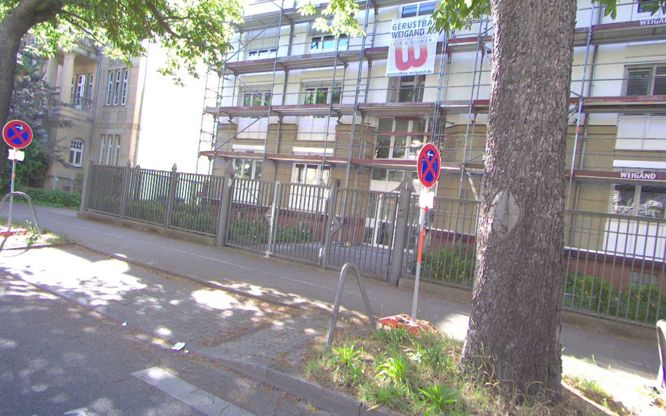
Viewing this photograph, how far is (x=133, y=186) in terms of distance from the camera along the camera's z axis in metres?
13.7

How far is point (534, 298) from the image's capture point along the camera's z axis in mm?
3073

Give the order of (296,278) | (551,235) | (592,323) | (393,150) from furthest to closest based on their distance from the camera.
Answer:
1. (393,150)
2. (296,278)
3. (592,323)
4. (551,235)

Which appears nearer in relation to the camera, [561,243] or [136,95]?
[561,243]

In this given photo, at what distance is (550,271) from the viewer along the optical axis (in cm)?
306

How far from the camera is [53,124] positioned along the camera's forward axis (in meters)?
23.7

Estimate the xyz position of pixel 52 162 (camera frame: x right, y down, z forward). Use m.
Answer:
(-17.03, -2.66, 24.64)

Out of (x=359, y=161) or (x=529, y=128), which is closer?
(x=529, y=128)

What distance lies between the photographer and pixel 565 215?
3.12 m

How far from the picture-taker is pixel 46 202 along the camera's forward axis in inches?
779

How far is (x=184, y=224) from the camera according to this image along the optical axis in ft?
41.2

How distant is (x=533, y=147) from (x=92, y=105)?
1175 inches

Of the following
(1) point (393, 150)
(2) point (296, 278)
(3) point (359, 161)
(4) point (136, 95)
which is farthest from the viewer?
(4) point (136, 95)

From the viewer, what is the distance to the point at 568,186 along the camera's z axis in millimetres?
3071

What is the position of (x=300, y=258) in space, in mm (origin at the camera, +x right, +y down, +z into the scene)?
(-860, 1312, 10471)

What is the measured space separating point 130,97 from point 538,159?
26.2 m

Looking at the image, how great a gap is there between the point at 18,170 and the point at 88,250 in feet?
46.2

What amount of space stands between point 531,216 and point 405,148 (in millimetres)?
12563

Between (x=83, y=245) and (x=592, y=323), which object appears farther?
(x=83, y=245)

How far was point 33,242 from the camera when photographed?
348 inches

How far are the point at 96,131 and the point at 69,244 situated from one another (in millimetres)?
20190

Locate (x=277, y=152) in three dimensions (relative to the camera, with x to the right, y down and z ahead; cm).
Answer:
(-248, -238, 1782)

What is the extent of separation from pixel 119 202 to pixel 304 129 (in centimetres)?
786
